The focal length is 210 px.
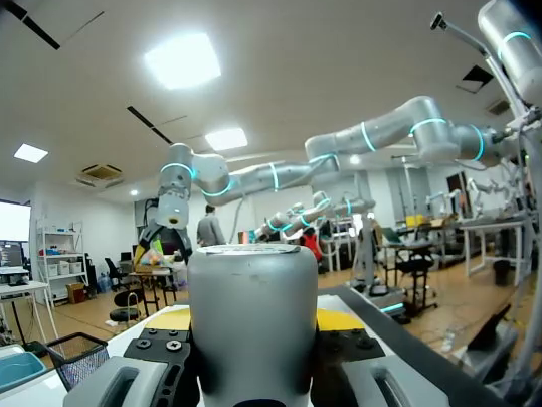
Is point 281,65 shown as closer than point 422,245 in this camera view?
No

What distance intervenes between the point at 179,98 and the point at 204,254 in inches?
100.50

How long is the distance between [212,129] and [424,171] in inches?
187.00

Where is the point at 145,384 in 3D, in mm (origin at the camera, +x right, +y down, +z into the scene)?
(-36, 52, 36)

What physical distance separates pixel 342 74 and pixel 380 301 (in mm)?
2413

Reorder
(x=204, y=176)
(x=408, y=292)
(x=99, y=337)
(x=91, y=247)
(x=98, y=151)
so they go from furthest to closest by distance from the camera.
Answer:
(x=91, y=247) > (x=98, y=151) > (x=408, y=292) > (x=99, y=337) > (x=204, y=176)

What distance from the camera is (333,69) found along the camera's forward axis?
1948 mm

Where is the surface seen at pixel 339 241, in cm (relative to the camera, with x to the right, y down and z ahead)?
(152.4, 81.7, 450.8)

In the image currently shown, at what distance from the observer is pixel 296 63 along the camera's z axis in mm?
1865

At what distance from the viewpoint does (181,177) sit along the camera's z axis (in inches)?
21.45

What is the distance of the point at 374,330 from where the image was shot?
0.342 m

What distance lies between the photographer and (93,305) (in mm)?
2460

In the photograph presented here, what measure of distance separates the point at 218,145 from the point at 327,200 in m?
2.445

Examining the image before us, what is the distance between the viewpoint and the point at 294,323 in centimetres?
6.7

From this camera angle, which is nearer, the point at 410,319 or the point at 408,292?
the point at 410,319

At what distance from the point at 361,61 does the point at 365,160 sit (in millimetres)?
3026

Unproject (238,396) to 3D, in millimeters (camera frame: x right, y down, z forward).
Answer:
(-11, 75, 57)

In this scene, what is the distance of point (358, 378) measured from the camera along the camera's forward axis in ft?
0.139

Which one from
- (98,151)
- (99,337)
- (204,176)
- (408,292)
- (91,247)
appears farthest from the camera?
(91,247)

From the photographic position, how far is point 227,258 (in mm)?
69

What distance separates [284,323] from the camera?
0.066 m

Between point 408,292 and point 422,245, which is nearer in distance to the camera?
point 422,245

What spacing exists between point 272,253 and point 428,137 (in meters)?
0.577
